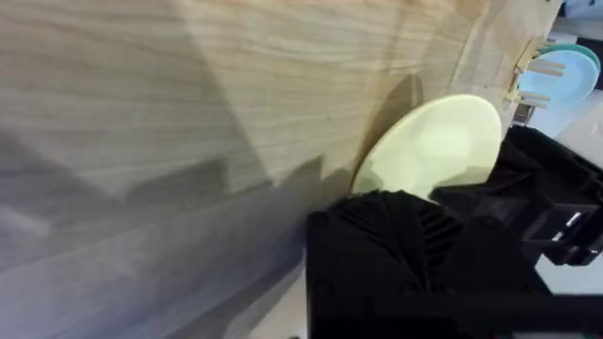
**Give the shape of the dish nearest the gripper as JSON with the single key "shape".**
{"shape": "round"}

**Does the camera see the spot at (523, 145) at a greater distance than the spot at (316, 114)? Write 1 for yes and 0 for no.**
1

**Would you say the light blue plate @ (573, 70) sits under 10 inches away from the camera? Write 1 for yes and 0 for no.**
0

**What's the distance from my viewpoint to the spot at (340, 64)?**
5.4 inches

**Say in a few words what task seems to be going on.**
Picking up a plate, perhaps to rack it

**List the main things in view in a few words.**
Black gripper, cream plate, blue plate, wooden rack, wood-grain tabletop

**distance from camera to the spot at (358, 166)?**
7.7 inches

